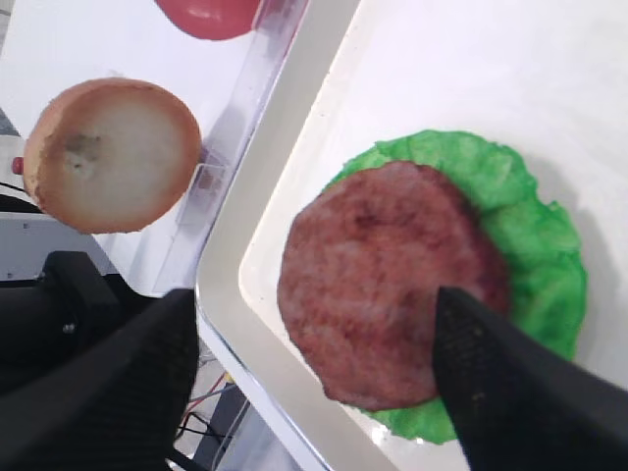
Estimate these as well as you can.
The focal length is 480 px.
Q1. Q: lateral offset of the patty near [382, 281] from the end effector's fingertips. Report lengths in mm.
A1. right by 24 millimeters

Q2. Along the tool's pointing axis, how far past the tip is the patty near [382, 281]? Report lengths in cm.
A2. approx. 4.4 centimeters

